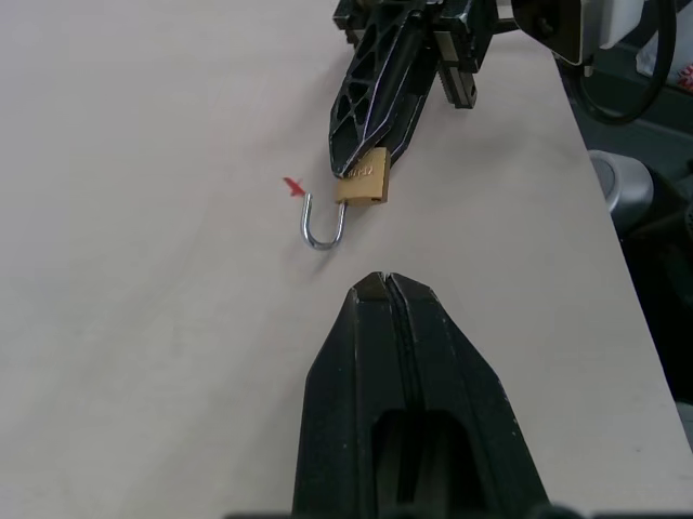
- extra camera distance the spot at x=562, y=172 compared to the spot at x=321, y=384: 6.3 inches
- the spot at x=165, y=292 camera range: 6.8 inches
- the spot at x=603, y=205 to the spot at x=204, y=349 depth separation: 2.4 inches
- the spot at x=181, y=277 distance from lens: 6.9 inches
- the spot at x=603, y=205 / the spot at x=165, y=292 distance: 8.6 inches
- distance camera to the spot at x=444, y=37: 6.9 inches
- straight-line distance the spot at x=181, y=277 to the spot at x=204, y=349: 1.3 inches
